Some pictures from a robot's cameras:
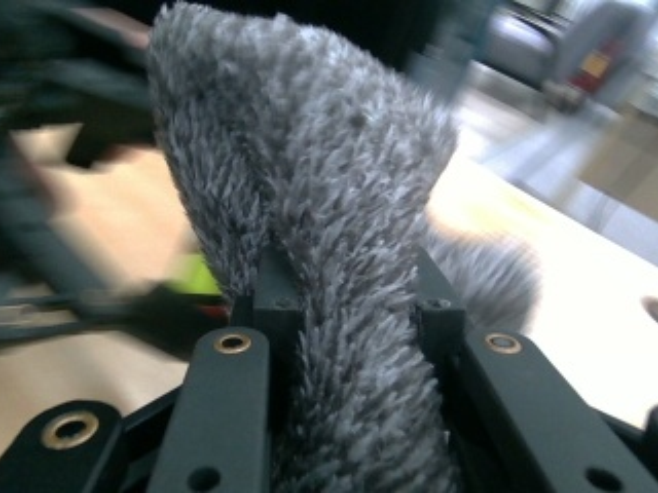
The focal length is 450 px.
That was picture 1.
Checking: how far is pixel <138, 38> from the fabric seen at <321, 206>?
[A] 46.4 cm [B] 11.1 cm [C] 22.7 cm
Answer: [B]
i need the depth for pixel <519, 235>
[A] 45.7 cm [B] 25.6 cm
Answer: [A]
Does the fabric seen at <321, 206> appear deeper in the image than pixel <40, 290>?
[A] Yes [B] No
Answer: [B]
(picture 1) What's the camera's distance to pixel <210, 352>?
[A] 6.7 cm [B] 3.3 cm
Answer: [A]
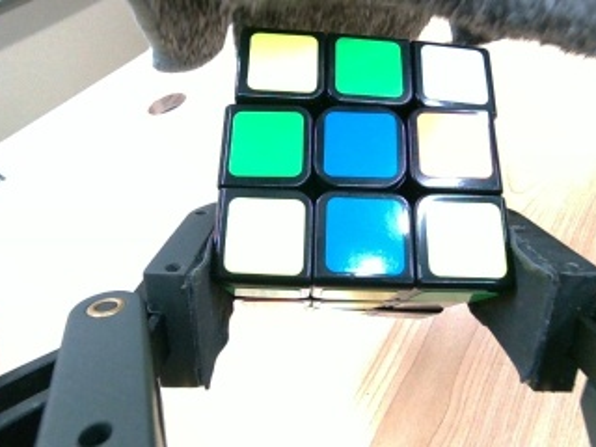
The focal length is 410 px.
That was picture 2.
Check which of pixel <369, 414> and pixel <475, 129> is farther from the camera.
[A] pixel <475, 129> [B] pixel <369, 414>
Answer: [B]
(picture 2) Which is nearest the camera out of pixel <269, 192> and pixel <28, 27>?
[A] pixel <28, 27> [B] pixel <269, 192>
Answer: [B]
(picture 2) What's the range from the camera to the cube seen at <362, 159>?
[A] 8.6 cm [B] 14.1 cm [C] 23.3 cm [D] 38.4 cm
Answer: [A]
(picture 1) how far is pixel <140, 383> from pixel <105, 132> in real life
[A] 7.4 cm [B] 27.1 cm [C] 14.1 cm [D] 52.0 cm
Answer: [C]
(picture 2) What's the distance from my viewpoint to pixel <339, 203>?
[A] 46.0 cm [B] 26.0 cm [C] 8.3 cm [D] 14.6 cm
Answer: [C]
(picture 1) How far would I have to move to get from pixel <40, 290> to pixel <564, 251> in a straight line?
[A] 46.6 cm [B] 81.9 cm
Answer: [A]
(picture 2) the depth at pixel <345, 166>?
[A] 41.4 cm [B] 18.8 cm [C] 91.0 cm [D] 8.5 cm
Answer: [D]
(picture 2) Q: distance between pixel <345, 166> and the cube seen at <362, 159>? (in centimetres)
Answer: 0.4 cm
